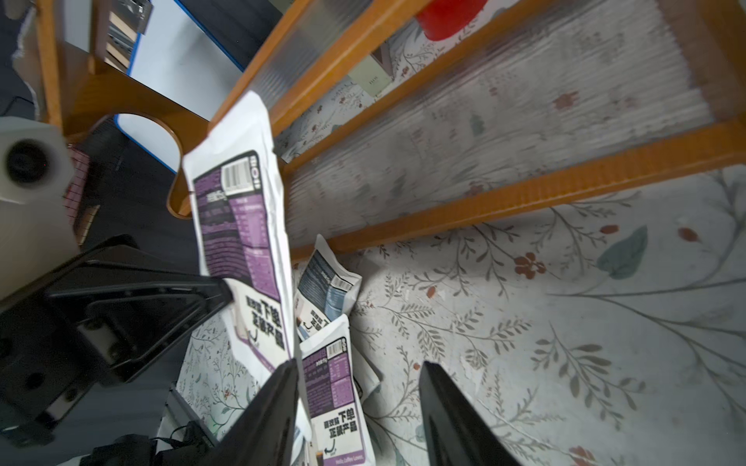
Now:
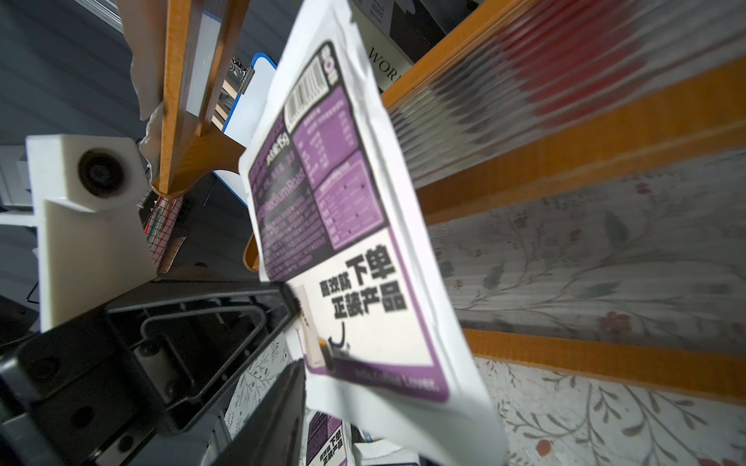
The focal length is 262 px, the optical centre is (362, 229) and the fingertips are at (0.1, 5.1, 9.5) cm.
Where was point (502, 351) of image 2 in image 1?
[402, 230]
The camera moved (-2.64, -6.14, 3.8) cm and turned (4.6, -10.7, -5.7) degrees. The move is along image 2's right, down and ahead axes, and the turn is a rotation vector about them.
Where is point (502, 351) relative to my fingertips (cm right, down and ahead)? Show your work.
Match in image 1: (402, 230)
Lens distortion: small, but non-square pixels can throw off triangulation
Estimated depth ≈ 20.4 cm
Right of the camera ≈ 11.0 cm
Down from the camera ≈ 8.9 cm
From the fingertips = (right, down, depth) − fingertips = (11.0, 8.9, 20.4) − (0.1, 5.1, 9.5) = (10.9, 3.8, 10.9) cm
If I closed now, would that point be between the fingertips? no
